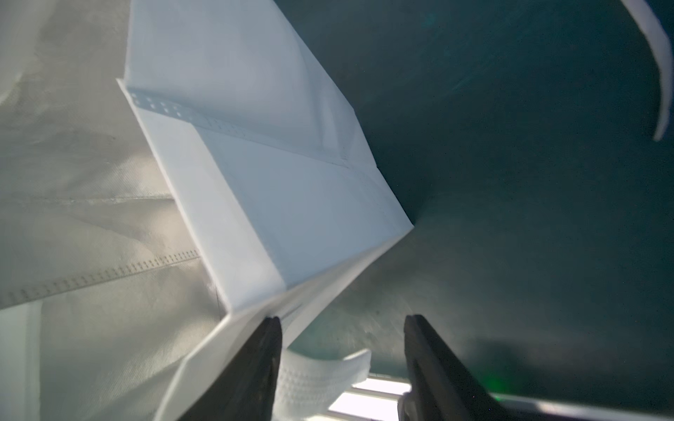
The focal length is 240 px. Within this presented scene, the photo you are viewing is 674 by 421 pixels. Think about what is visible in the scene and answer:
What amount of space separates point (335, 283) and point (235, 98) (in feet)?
0.335

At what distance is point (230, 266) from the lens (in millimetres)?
73

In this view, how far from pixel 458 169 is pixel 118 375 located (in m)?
0.366

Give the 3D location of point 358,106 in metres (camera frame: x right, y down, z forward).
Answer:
(0.032, -0.126, 0.341)

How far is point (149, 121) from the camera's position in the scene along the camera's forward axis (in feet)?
0.255

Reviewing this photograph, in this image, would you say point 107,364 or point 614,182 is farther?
point 614,182

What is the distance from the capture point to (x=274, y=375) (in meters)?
0.093

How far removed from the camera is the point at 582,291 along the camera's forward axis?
0.215 metres

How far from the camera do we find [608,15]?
0.750ft

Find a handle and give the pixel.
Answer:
[317, 375]

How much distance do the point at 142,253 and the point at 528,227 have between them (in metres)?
0.379

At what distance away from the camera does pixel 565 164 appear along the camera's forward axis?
0.757 ft

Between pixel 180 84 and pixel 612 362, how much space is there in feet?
1.185

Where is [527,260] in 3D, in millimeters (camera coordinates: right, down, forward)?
(190, 56, 235)

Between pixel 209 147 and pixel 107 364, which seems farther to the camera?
pixel 107 364

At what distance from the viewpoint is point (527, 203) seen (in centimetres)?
24.1

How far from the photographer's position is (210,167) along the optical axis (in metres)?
0.088

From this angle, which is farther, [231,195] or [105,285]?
[105,285]
